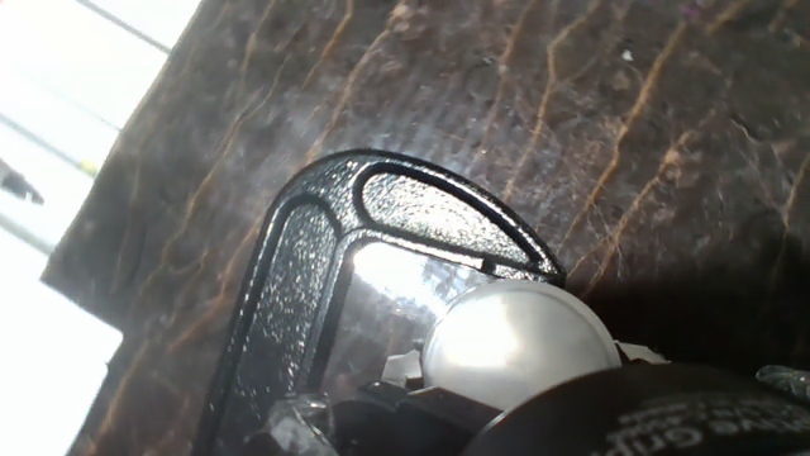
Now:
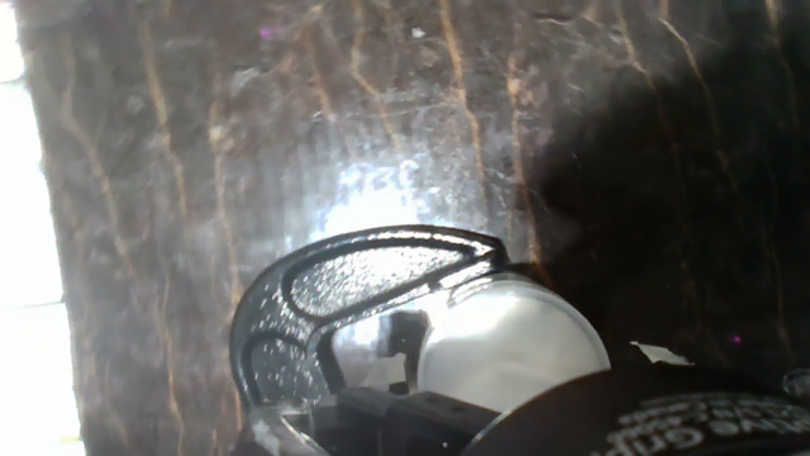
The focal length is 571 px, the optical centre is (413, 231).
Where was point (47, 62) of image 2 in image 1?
out of view
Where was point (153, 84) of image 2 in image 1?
out of view
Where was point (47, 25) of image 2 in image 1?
out of view
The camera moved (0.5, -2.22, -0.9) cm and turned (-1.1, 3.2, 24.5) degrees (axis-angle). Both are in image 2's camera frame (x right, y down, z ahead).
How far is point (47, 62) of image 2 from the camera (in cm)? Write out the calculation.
In image 1: out of view, so can't triangulate
Depth ~ 29.0 cm
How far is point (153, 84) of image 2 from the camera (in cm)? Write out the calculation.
In image 1: out of view, so can't triangulate
Depth ~ 28.7 cm
